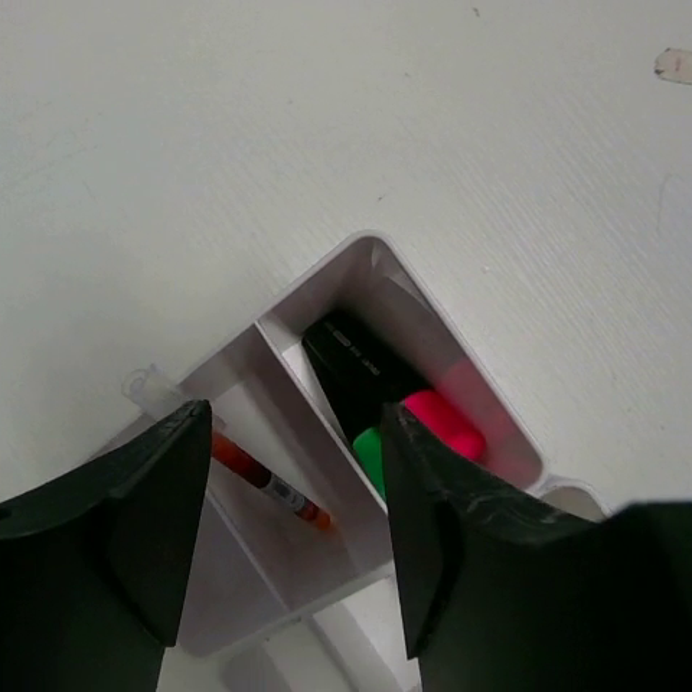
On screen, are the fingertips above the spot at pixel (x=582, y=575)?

yes

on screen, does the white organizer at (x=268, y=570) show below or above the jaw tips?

below

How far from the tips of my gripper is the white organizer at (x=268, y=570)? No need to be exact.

approx. 9 centimeters

